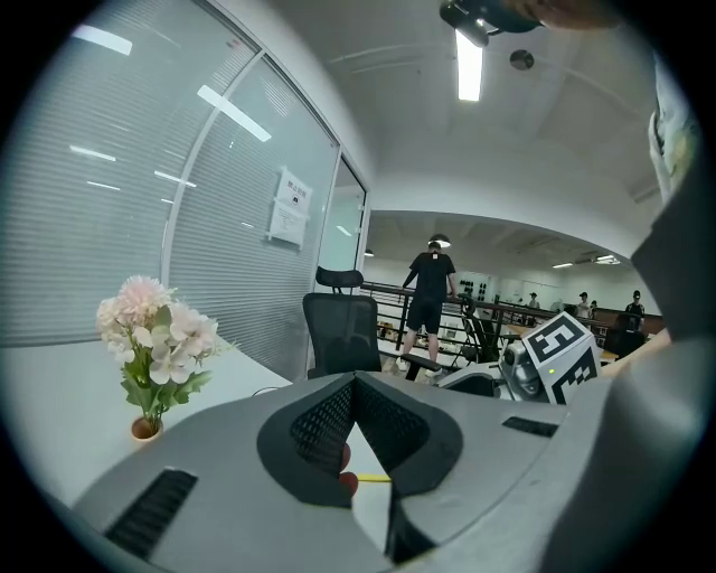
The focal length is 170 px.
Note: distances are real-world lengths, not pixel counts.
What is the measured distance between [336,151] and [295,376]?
7.277 feet

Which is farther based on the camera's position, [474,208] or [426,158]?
[426,158]

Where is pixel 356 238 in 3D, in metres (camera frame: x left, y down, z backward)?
(0.035, -0.682, -2.344)

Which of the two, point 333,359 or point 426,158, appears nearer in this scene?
point 333,359

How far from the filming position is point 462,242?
4.378m

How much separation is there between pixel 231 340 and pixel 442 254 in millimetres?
2370

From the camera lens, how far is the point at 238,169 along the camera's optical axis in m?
0.674

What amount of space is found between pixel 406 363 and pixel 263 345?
1.810 metres

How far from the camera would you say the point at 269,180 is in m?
0.867

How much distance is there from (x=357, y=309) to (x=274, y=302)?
0.583 m

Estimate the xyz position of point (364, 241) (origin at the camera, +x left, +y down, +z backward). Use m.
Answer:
(-0.081, -0.691, -2.496)

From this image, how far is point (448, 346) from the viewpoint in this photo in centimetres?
306.7

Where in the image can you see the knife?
(376, 478)

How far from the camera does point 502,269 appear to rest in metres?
4.064

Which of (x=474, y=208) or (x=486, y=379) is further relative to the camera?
(x=474, y=208)

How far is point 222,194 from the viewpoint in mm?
636

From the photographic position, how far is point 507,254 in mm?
3925

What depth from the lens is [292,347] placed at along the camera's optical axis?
134.2cm
